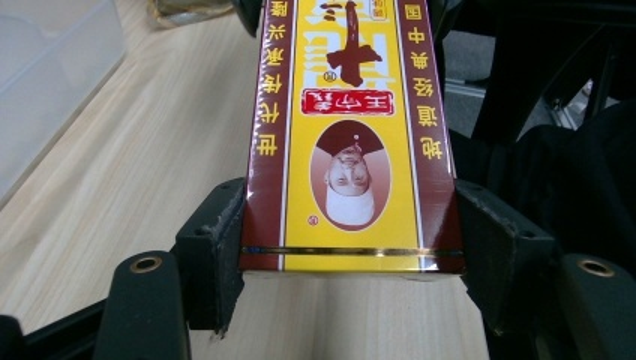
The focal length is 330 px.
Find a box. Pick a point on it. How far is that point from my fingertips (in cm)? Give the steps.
Where the fingertips would meet: at (345, 201), depth ≈ 11.4 cm
Box: at (351, 206), depth ≈ 8.8 cm
Forward = object depth − fingertip depth = 8.8 − 11.4 = -2.6 cm
Right of the fingertips ≈ -0.1 cm
Down from the fingertips ≈ 0.0 cm
Straight-line distance = √(forward² + right² + down²) = √((-2.6)² + (-0.1)² + 0.0²) = 2.6 cm
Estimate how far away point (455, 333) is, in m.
0.162
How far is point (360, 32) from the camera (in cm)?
11.5
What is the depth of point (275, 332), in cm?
15.4
